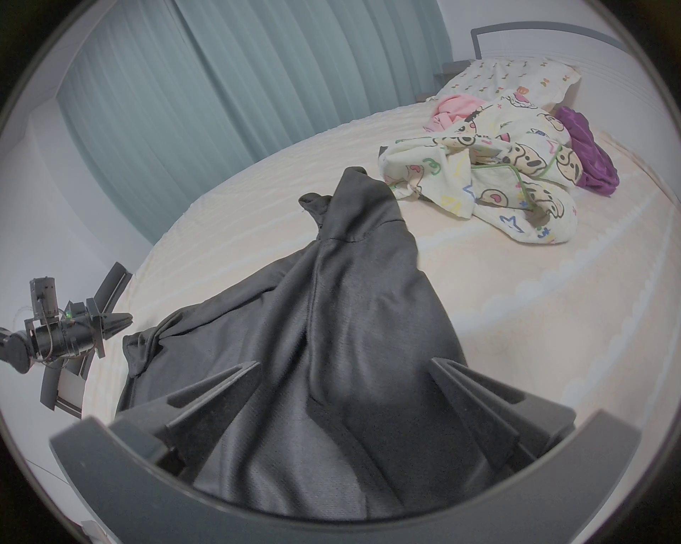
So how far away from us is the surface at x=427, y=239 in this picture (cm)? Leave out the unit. 15.7
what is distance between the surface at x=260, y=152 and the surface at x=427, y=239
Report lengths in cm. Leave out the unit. 148.3
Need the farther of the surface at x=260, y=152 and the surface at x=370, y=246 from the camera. surface at x=260, y=152
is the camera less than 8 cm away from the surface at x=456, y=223 No
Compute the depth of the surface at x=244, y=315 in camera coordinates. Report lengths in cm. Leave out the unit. 16.6
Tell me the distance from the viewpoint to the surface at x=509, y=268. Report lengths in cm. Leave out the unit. 11.1
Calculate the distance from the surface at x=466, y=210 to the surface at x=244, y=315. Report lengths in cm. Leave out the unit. 23.6
